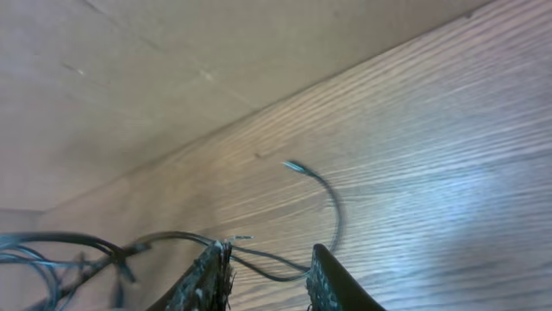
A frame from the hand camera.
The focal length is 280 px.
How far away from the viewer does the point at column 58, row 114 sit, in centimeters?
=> 39.2 cm
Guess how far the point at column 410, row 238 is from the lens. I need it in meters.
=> 0.293 m
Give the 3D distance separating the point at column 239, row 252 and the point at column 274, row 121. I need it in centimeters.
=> 20.2 cm
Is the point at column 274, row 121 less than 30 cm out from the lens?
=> no
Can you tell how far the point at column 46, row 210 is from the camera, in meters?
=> 0.822 m
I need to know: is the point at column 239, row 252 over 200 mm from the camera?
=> yes
